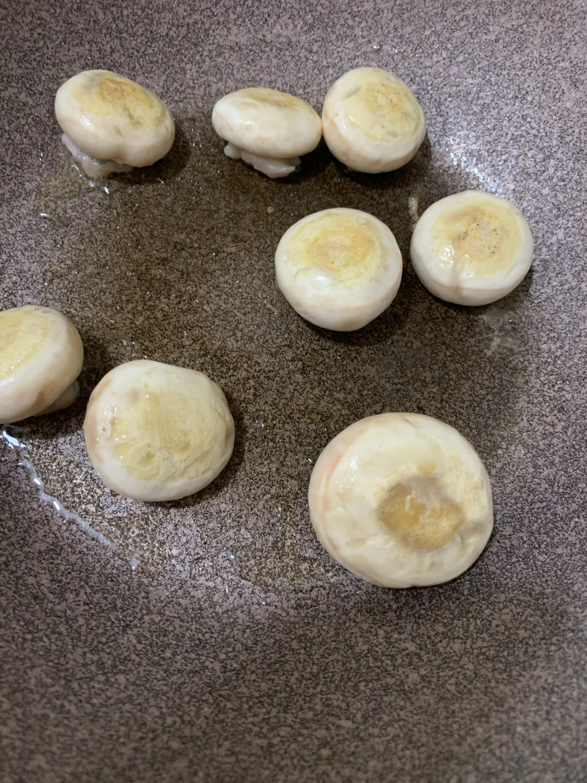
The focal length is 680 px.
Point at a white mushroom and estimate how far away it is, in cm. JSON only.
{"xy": [157, 430], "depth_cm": 18.4}
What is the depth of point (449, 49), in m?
0.23
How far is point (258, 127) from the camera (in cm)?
20.4
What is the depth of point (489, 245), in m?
0.20
